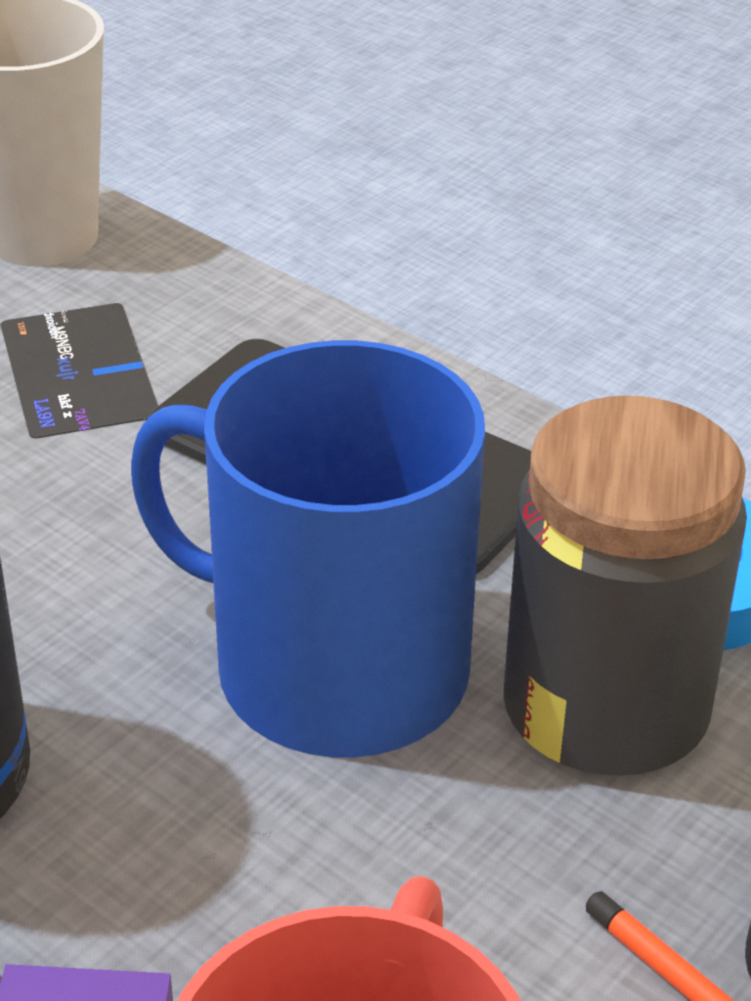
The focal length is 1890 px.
camera range to the spot at (619, 279):
211 cm.
the card at pixel (77, 370) z-depth:
80 cm.
real distance the jar at pixel (623, 583) to the spot at (501, 606):
13 cm.
depth at the mug at pixel (328, 581):
58 cm.
camera depth of the jar at pixel (623, 583):
57 cm.
